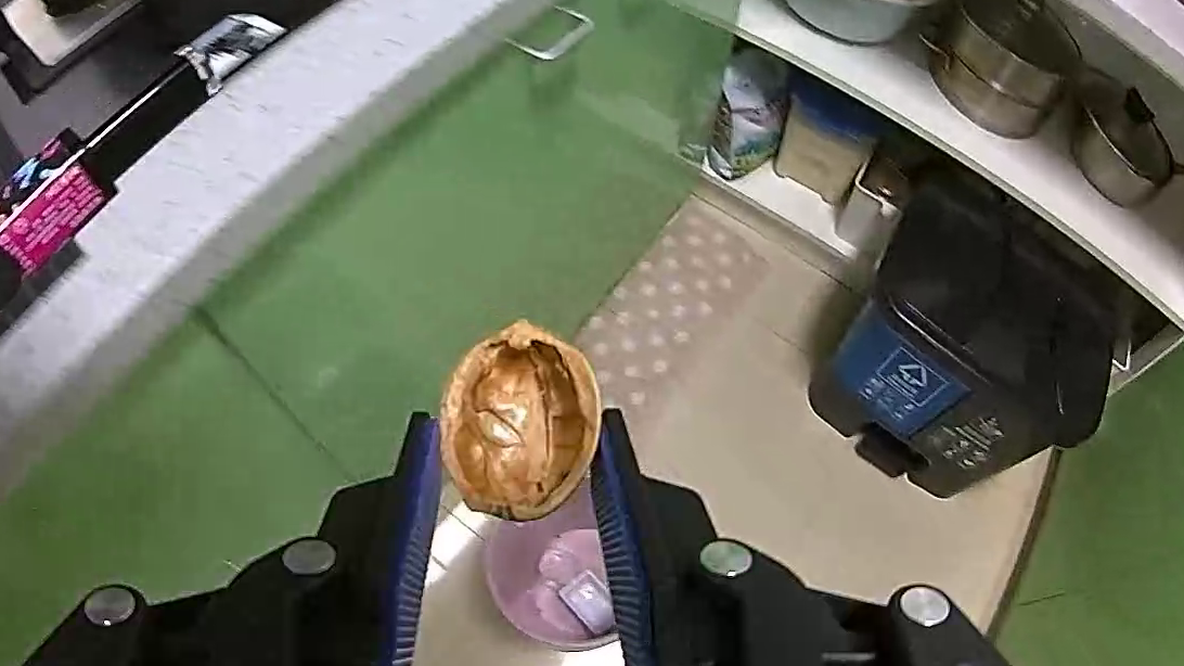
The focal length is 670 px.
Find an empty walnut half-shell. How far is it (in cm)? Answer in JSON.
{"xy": [522, 424], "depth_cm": 12.2}
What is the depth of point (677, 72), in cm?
81.8
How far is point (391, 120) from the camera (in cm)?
40.5
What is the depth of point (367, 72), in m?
0.390
